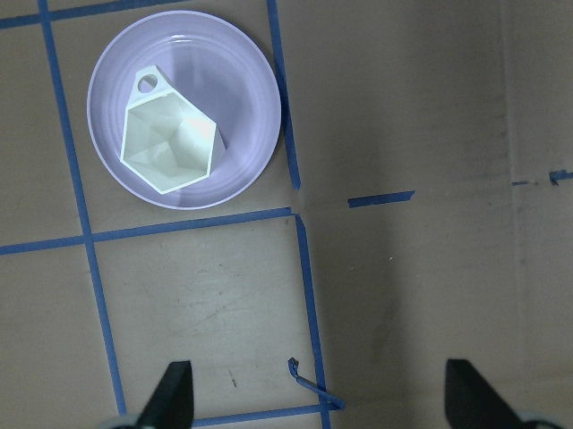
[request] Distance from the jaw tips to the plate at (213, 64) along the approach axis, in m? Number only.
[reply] 0.297
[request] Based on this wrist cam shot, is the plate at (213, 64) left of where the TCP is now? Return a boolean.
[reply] True
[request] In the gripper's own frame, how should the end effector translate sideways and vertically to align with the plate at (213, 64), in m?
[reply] left 0.092, then up 0.187
